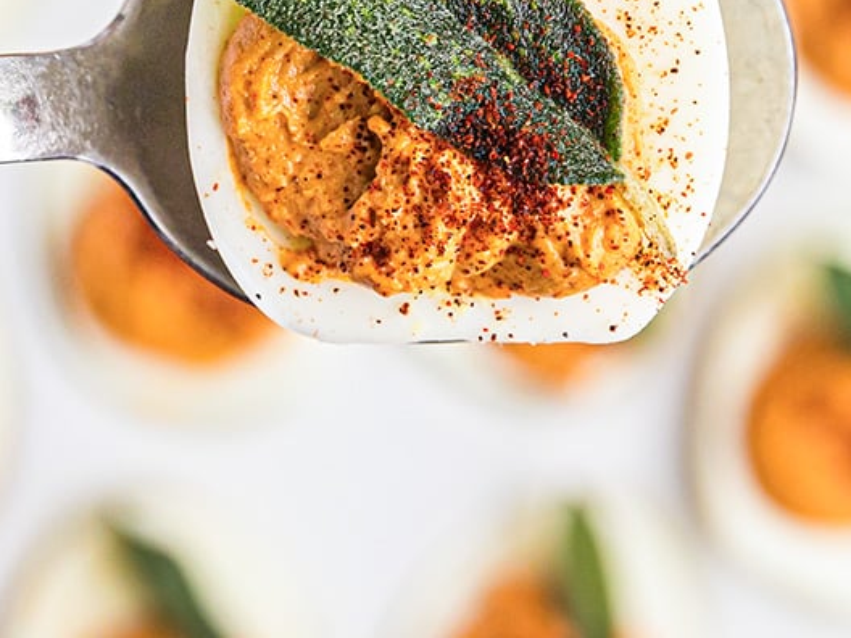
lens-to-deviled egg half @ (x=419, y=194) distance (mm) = 237
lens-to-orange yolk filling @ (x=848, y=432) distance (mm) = 365
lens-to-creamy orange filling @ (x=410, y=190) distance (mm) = 237
